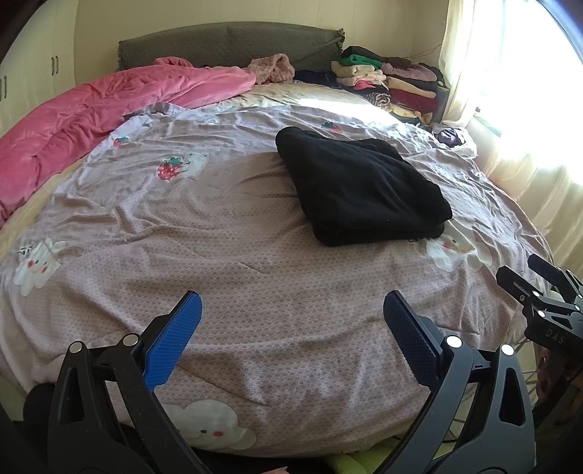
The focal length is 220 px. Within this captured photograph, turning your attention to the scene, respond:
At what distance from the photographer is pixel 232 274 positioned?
0.190m

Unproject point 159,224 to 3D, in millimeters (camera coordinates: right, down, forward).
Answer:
(-155, -10, 232)

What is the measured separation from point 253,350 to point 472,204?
46.7 centimetres

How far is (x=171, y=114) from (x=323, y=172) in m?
0.682

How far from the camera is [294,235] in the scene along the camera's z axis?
23.6 centimetres

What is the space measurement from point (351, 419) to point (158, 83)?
101.8 cm

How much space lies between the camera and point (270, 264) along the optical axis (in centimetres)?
20.4

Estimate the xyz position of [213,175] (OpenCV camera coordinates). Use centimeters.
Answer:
(-11.6, -8.6, 31.7)

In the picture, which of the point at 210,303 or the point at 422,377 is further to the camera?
the point at 210,303

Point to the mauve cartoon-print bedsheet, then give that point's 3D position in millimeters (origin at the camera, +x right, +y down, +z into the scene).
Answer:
(254, 292), at (-31, 50, 184)

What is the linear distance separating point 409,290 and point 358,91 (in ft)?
5.752

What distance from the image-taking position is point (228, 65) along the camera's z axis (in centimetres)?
151.0

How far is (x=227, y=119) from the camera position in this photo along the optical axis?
0.492m

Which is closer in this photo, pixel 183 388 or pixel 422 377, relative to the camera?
pixel 422 377

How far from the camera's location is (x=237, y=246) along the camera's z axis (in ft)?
0.712

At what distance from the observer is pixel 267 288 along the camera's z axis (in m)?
0.188

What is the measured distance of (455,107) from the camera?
1.283 meters

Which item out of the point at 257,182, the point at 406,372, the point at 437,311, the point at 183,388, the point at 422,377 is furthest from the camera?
the point at 257,182
